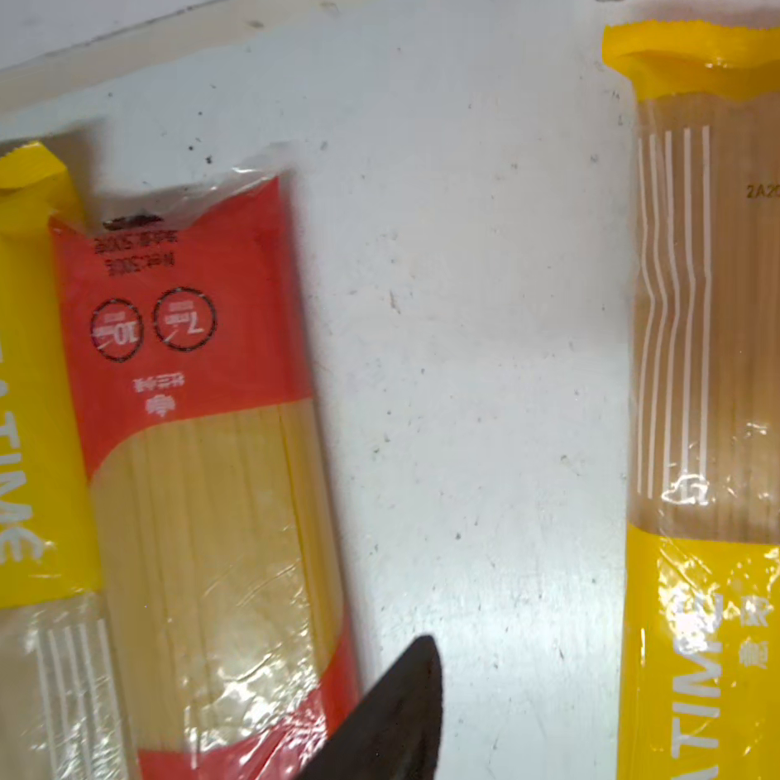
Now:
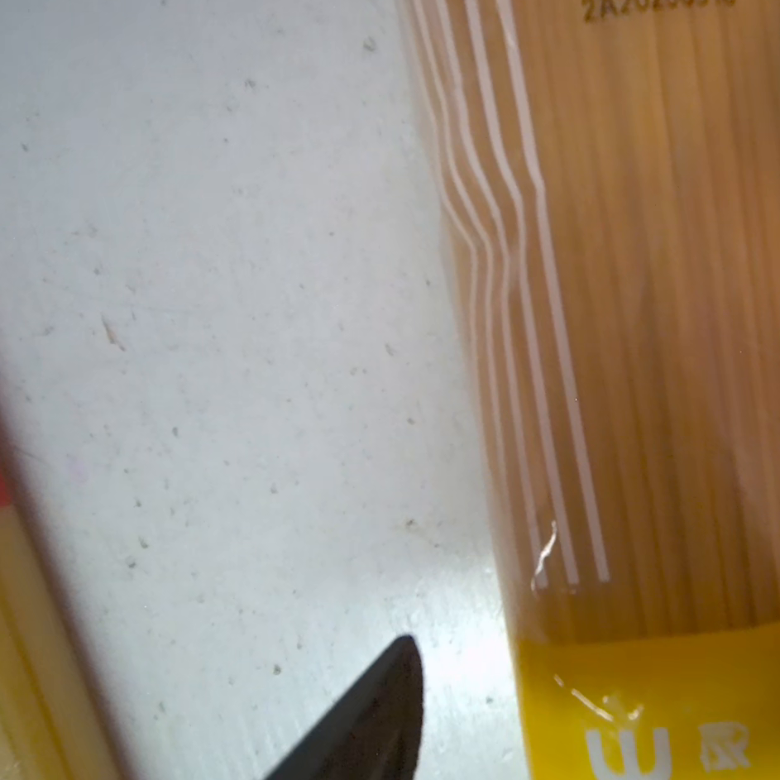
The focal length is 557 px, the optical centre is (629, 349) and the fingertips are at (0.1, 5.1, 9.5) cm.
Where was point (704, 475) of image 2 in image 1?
[767, 456]
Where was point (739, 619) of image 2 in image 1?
[773, 540]
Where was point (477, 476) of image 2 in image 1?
[615, 435]
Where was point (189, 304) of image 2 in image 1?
[448, 293]
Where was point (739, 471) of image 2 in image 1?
out of view
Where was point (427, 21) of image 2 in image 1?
[657, 175]
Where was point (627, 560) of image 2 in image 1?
[714, 496]
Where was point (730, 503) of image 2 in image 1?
[779, 477]
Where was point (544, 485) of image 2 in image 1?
[678, 448]
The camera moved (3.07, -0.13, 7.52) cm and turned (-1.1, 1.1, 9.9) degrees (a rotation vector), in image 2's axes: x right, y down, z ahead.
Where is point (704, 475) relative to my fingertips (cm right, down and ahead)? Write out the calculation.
In image 1: (767, 456)
Lens distortion: small
With the camera's turn undone = (767, 456) rotated by (1.1, -1.1, -9.9) degrees = (771, 420)
Disparity in x = 771 - 704 = 67 px
Pixels from centre = 771 - 629 = 142 px
Depth = (focal length * move right - pixels from centre * move ahead) / disparity = (557 * 3.07 - 142 * 7.52) / 67 = (1709.99 - 1067.84) / 67 = 642.15 / 67 = 9.6 cm
Right of the camera ~ 1.3 cm
Down from the camera ~ 2.0 cm
From the fingertips = (right, down, depth) - fingertips = (1.3, 2.0, 9.6) - (0.1, 5.1, 9.5) = (1.2, -3.1, 0.1) cm
Would the fingertips close on that exact spot? no
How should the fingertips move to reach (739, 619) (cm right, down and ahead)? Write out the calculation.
In image 1: (773, 540)
Lens distortion: small
With the camera's turn undone = (773, 540) rotated by (1.1, -1.1, -9.9) degrees = (790, 501)
Disparity in y = 501 - 619 = -118 px
Pixels from centre = 501 - 349 = 152 px
Depth = (focal length * move down - pixels from centre * move ahead) / disparity = (557 * (-0.13) - 152 * 7.52) / (-118) = (-72.41 - 1143.04) / (-118) = -1215.45 / (-118) = 10.3 cm
Right of the camera ~ 2.0 cm
Down from the camera ~ 4.7 cm
From the fingertips = (right, down, depth) - fingertips = (2.0, 4.7, 10.3) - (0.1, 5.1, 9.5) = (1.9, -0.4, 0.8) cm
Would the fingertips close on that exact spot? maybe
